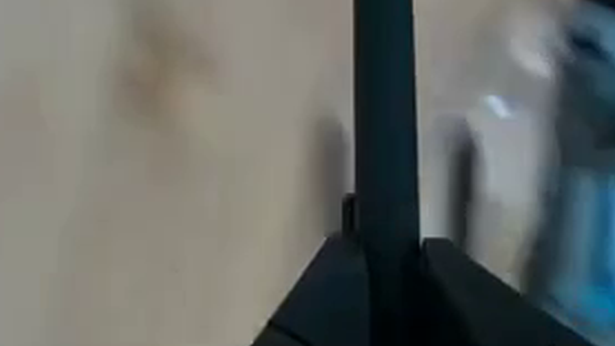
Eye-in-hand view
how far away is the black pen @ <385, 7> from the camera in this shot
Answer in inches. 4.1 inches, roughly.
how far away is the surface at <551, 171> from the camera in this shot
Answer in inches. 15.2 inches, roughly.
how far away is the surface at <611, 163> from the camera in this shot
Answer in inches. 13.8 inches, roughly.
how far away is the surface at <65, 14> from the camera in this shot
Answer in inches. 10.1 inches, roughly.
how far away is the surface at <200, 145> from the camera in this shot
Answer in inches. 11.3 inches, roughly.
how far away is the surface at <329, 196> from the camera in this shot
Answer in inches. 12.6 inches, roughly.
